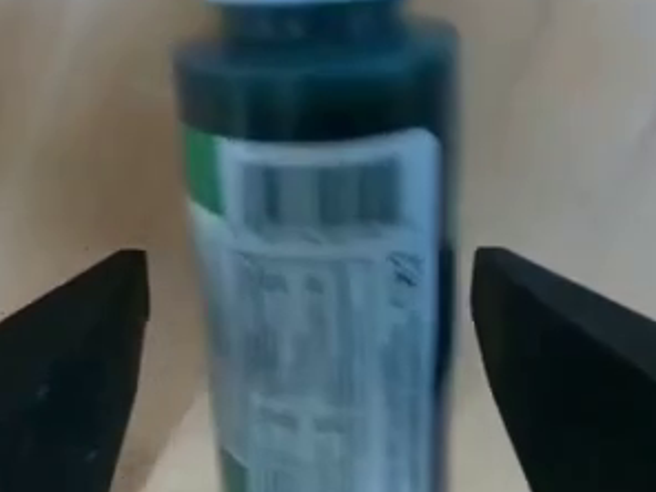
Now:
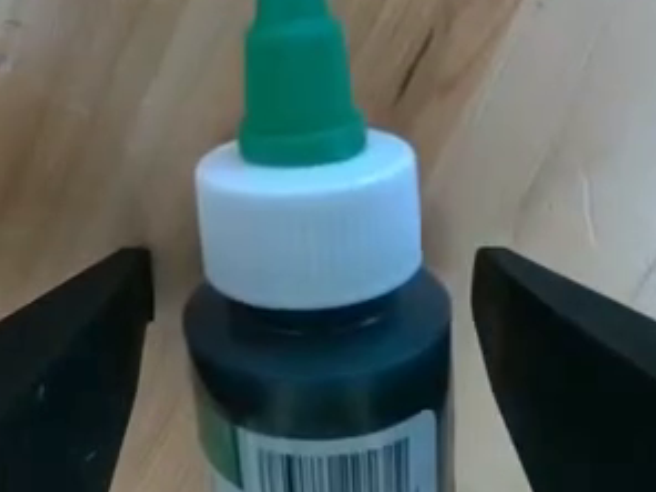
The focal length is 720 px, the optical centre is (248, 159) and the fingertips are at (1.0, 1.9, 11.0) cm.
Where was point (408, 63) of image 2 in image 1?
out of view
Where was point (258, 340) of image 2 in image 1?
[246, 52]
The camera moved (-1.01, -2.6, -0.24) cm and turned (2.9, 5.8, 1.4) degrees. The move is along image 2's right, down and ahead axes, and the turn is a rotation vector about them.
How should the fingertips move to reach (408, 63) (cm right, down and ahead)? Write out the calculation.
Match in image 1: out of view, so can't triangulate
Estimated depth: about 9.9 cm
Right of the camera = (x - centre x) * depth / focal length = (408 - 248) * 9.9 / 720 = 2.2 cm
Down from the camera = (y - centre y) * depth / focal length = (63 - 159) * 9.9 / 720 = -1.3 cm
Offset = (right, down, depth) - fingertips = (2.2, -1.3, 9.9) - (1.0, 1.9, 11.0) = (1.2, -3.2, -1.1) cm
Between the fingers? no
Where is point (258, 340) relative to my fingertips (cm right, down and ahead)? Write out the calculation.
Match in image 1: (246, 52)
Lens distortion: small
With the camera's turn undone = (246, 52) rotated by (-2.9, -5.8, -1.4) degrees = (171, 90)
Disparity in y = 90 - 340 = -250 px
Pixels from centre = 90 - 159 = -69 px
Depth = (focal length * move down - pixels from centre * move ahead) / disparity = (720 * (-2.6) - (-69) * (-0.24)) / (-250) = (-1872 - 16.56) / (-250) = -1888.56 / (-250) = 7.6 cm
Right of the camera = (x - centre x) * depth / focal length = (258 - 248) * 7.6 / 720 = 0.1 cm
Down from the camera = (y - centre y) * depth / focal length = (340 - 159) * 7.6 / 720 = 1.9 cm
Offset = (right, down, depth) - fingertips = (0.1, 1.9, 7.6) - (1.0, 1.9, 11.0) = (-0.9, 0.0, -3.4) cm
Between the fingers? maybe
